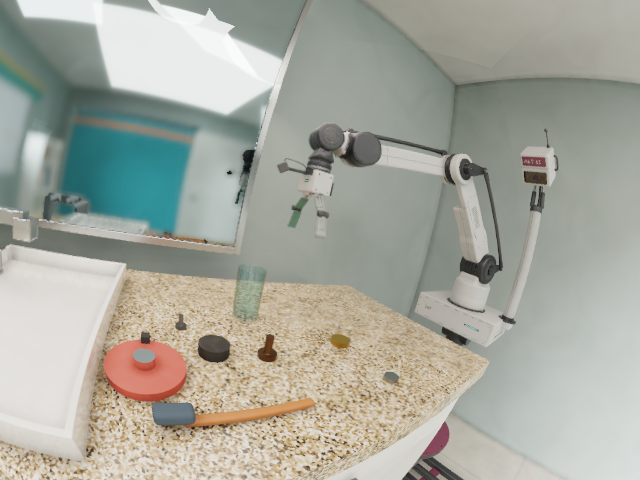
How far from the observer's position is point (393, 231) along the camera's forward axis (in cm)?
167.5

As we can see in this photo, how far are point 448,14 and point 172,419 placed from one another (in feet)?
6.856

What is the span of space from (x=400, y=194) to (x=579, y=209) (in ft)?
4.150

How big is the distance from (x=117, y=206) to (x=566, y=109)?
2524mm

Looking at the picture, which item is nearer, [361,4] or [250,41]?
[250,41]

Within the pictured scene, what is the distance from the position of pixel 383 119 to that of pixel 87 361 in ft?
5.511

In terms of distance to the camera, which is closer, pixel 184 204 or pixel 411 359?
pixel 411 359

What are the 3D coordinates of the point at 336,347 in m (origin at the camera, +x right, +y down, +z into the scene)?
(0.042, 0.273, 0.604)

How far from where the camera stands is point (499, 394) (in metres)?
1.225

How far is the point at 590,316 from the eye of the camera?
0.841m

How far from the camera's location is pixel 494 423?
3.847 ft

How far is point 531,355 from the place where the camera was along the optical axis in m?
1.122

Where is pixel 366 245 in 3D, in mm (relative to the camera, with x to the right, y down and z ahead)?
(289, 34, 1562)

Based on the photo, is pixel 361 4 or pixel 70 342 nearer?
pixel 70 342

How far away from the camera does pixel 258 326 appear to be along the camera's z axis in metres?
0.619

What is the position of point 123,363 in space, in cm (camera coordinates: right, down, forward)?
(-32.3, 20.3, 29.4)

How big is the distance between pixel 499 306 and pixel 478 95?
1.694m

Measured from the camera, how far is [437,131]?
1749 mm

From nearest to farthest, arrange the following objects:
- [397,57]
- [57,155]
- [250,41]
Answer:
[57,155] → [250,41] → [397,57]

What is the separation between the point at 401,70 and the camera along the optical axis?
1423 millimetres

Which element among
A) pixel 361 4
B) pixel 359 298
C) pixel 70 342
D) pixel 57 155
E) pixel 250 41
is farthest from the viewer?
pixel 361 4

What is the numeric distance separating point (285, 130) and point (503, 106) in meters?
1.715

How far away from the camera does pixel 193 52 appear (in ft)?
2.040
